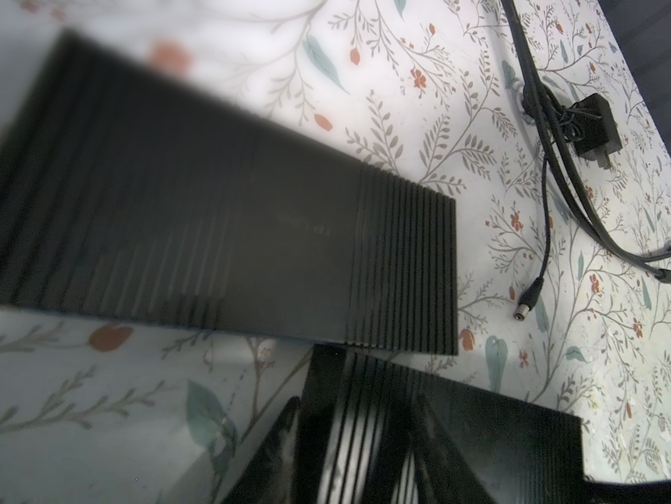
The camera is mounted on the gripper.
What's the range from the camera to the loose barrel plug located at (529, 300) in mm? I'd estimate 170 mm.
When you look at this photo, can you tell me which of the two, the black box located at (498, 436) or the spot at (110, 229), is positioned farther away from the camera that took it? The black box located at (498, 436) is the farther one.
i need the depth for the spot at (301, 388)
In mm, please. Maybe 109 mm.
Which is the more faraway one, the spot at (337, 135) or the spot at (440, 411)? The spot at (337, 135) sits farther back.
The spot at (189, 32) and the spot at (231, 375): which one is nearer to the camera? The spot at (231, 375).
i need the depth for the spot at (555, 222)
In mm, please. That's 217 mm.
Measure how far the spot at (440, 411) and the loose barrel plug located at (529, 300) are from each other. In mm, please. Around 113 mm, point to point.
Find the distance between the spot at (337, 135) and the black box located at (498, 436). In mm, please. They're about 142 mm apart.
